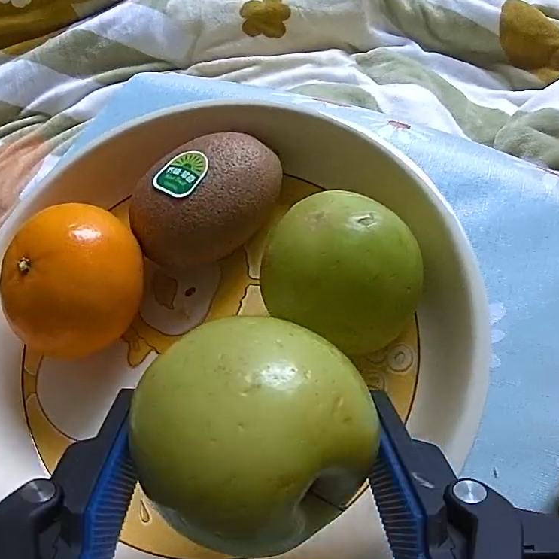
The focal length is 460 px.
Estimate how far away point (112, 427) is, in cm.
9.8
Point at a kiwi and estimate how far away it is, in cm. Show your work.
Pixel: (208, 197)
Edges: (135, 233), (281, 164)
Span in the image = sqrt((281 - 135)^2 + (233 - 164)^2) = 161 px
Actual span ≈ 6.1 cm
Distance from the camera = focal length * actual span / span in the image = 460 * 6.1 / 161 = 17.4 cm
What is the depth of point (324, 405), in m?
0.08
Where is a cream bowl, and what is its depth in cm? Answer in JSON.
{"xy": [463, 291], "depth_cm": 13.3}
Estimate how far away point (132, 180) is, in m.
0.20
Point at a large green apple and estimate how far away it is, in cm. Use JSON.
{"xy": [249, 434], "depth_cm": 7.8}
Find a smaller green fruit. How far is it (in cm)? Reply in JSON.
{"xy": [343, 272], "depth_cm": 12.8}
